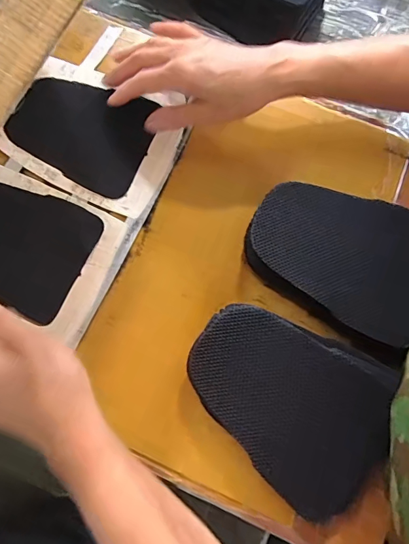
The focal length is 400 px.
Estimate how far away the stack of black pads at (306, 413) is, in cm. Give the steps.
Edge pixels: (187, 360), (387, 457)
Actual size ≈ 17.1 cm
Apparent size = √((387 - 187)² + (457 - 360)²) = 222 px
Distance from the camera = focal length · actual size / apparent size = 400 · 17.1 / 222 = 30.8 cm
